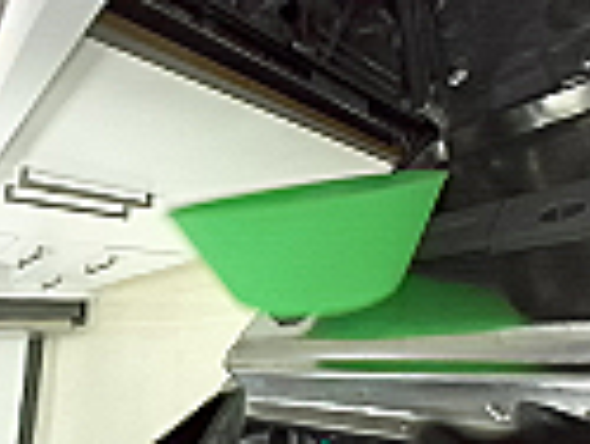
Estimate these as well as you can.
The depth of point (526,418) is 4 in.
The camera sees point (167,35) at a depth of 17 in.
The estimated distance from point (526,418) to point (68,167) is 29 in.
